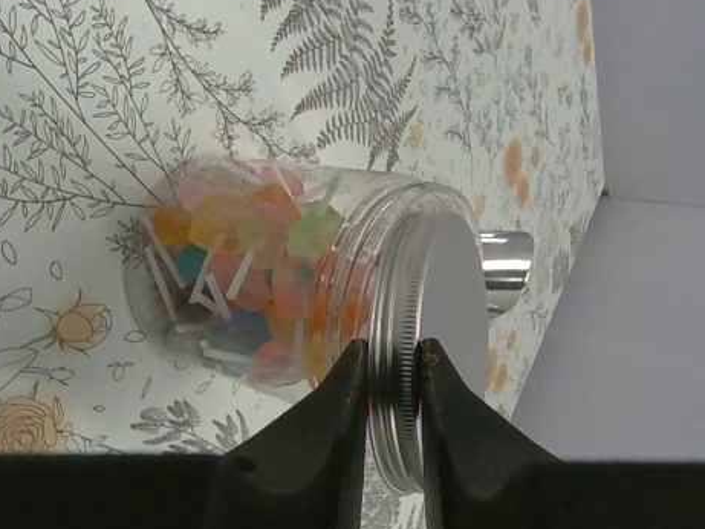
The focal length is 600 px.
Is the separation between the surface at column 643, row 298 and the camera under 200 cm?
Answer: Yes
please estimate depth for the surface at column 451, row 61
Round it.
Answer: Roughly 38 cm
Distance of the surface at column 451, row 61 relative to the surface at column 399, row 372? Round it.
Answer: Roughly 29 cm
